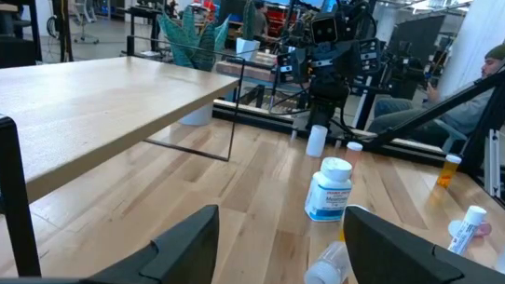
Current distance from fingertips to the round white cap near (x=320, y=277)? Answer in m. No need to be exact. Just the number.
0.21
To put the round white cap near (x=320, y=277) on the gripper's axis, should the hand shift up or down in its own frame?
down
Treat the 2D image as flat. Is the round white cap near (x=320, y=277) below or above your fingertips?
below
